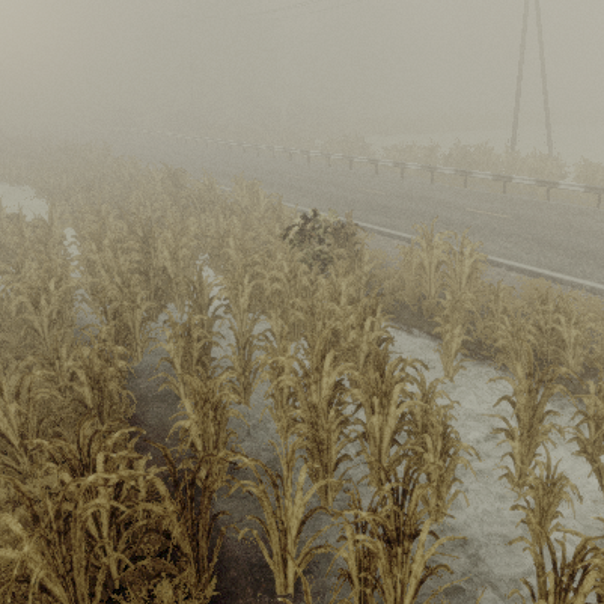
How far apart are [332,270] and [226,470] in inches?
161

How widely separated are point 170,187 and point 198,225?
5008 mm

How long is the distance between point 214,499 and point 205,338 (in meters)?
2.59

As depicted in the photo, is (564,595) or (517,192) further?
(517,192)

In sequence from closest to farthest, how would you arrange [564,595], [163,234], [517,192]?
[564,595] → [163,234] → [517,192]

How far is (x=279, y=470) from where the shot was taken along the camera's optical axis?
6.83 m

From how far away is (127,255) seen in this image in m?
11.3

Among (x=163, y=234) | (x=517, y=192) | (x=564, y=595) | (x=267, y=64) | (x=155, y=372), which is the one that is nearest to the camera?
(x=564, y=595)

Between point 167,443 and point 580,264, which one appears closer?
point 167,443

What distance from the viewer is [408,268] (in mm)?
10491

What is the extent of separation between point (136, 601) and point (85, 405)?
2.95 m

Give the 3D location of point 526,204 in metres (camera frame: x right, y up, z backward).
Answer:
(8.60, 3.77, -17.15)

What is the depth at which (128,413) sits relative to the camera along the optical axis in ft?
24.9

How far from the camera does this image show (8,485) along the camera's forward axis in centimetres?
644

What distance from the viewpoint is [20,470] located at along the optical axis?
672 centimetres

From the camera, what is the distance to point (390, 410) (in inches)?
228

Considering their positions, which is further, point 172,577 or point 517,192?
point 517,192

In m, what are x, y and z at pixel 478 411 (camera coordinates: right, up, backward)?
(2.84, -1.73, -7.57)
